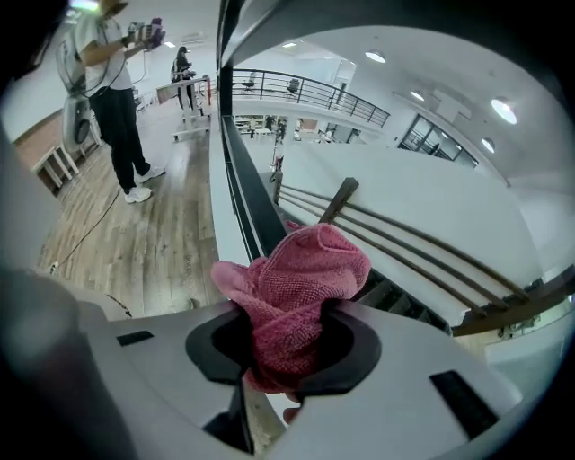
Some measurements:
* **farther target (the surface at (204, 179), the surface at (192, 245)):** the surface at (204, 179)
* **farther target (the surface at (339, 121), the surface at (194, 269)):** the surface at (339, 121)
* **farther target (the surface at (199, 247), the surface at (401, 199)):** the surface at (401, 199)
